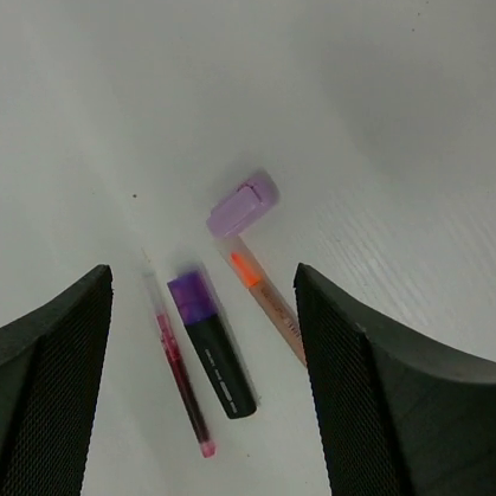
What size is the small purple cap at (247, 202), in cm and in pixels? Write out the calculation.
Real span ≈ 5.0 cm
Opposite edges: (211, 232), (273, 183)
Span in pixels = √((273 - 211)² + (232 - 183)²) = 79 px
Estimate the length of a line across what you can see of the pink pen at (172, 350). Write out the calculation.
Real span ≈ 14.4 cm
Opposite edges: (145, 273), (210, 456)
Span in pixels = √((210 - 145)² + (456 - 273)²) = 194 px
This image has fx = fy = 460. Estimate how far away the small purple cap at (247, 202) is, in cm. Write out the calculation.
Distance = focal length · real span / span in pixels = 460 · 5.0 / 79 = 29.1 cm
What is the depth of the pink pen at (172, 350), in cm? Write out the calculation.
Distance = focal length · real span / span in pixels = 460 · 14.4 / 194 = 34.1 cm
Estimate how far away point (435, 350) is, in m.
0.082
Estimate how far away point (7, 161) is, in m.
0.416
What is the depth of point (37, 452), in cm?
8.5
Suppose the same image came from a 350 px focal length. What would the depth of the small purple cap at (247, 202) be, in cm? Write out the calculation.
Distance = focal length · real span / span in pixels = 350 · 5.0 / 79 = 22.2 cm
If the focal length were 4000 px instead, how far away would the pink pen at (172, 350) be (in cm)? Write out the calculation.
Distance = focal length · real span / span in pixels = 4000 · 14.4 / 194 = 296.9 cm
